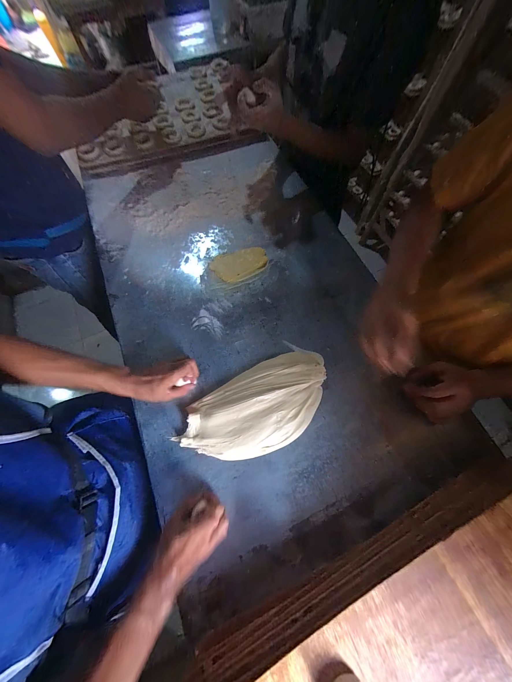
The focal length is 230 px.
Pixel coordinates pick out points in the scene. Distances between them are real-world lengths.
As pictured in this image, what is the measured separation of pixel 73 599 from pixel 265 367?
42.3cm

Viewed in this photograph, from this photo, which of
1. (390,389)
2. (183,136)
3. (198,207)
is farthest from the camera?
(183,136)

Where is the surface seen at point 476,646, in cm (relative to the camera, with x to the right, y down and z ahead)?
(27.6, 38.3, 28.6)

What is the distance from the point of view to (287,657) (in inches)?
10.95

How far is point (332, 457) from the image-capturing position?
43.8cm

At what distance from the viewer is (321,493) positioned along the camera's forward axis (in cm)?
41.4

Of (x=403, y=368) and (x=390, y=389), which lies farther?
(x=390, y=389)

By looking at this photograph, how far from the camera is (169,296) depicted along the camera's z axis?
0.56m

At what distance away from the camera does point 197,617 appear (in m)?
0.35

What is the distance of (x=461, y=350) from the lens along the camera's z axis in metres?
0.48

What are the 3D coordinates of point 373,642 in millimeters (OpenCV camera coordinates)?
(146, 377, 286)

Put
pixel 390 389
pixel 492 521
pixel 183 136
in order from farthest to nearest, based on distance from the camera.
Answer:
pixel 183 136 > pixel 390 389 > pixel 492 521

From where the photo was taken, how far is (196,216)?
65.8 centimetres

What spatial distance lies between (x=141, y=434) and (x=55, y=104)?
2.895 feet

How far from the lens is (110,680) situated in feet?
0.84

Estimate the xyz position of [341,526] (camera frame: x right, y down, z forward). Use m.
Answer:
(0.148, 0.320, 0.395)

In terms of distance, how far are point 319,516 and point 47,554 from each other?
375mm

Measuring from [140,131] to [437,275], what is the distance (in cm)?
108.0

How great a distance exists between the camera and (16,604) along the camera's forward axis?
0.19 metres

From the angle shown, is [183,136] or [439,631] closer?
[439,631]

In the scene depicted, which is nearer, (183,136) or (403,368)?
(403,368)

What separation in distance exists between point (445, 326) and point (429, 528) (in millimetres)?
368

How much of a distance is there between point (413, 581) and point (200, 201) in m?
0.91
